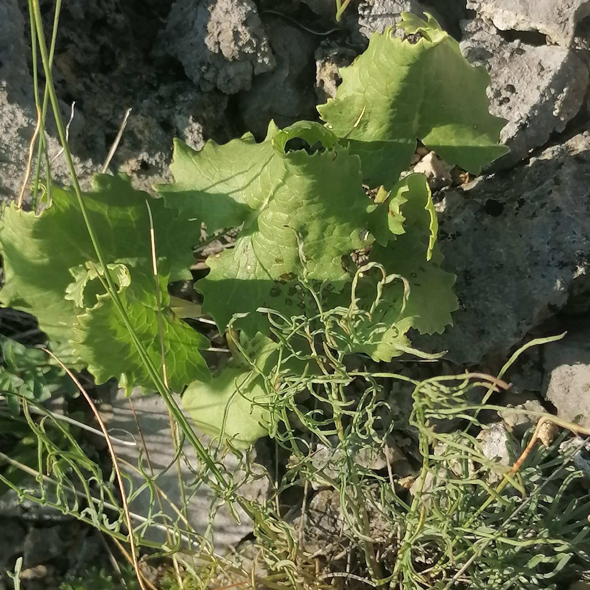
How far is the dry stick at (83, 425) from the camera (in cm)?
30.4
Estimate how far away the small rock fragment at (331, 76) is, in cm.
31.5
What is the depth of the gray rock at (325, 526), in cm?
30.1
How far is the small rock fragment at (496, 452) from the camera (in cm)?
28.9
